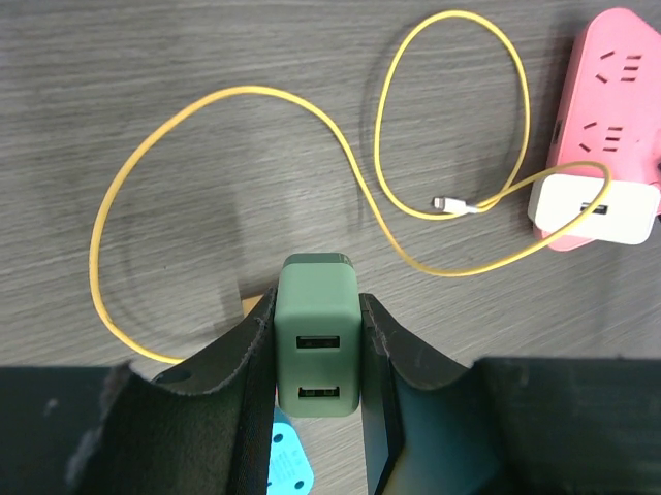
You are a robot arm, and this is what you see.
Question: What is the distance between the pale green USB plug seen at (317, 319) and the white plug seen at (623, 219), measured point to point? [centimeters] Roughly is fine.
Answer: Approximately 18 centimeters.

